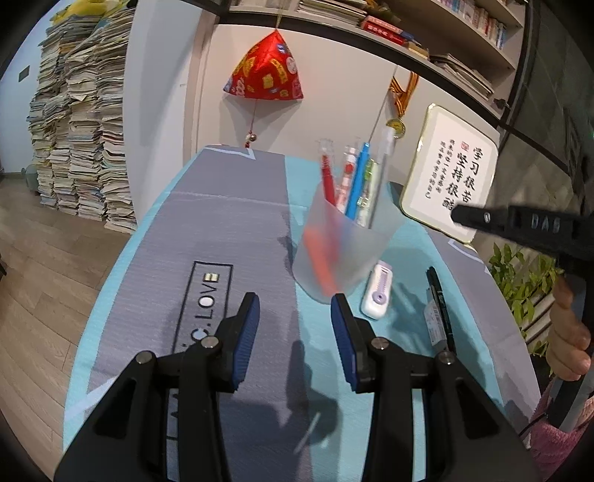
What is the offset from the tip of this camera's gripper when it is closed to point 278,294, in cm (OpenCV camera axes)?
(-1.8, 1.4, 7.5)

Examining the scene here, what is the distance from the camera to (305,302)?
20.6cm

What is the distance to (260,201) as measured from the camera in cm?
30.7

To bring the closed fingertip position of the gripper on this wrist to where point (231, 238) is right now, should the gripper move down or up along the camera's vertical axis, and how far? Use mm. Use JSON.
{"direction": "up", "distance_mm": 38}

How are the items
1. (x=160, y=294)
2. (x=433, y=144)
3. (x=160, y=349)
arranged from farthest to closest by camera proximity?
(x=433, y=144) > (x=160, y=294) > (x=160, y=349)

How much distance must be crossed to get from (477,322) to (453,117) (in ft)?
1.24

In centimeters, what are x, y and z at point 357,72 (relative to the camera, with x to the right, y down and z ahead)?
(16.3, -46.5, 48.2)

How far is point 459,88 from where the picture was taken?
1.574 ft

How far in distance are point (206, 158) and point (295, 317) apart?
0.33 m

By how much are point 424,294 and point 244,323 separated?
0.24 meters

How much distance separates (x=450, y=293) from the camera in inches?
10.41

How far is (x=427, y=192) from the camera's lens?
372 mm

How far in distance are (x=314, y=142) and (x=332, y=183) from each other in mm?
516

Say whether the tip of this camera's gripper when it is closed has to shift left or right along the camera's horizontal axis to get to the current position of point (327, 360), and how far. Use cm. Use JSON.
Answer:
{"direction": "right", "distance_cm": 2.4}

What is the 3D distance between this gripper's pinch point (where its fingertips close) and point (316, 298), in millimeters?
82

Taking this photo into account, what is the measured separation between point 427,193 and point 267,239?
31.4 centimetres

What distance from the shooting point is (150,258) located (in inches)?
7.52

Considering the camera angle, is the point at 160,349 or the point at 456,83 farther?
the point at 456,83

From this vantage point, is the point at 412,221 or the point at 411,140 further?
the point at 411,140

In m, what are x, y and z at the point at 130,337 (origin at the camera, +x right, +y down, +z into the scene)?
(-0.131, 0.075, 0.131)

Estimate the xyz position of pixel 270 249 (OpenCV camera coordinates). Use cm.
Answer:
(-3.0, 0.8, 24.6)

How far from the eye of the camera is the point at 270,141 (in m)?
0.63

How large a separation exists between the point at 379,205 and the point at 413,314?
0.13m

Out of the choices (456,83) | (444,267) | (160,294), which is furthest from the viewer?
(456,83)

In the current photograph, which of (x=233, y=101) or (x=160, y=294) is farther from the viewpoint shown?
(x=233, y=101)

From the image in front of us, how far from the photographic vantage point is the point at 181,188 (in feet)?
0.93

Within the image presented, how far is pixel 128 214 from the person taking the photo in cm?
78.6
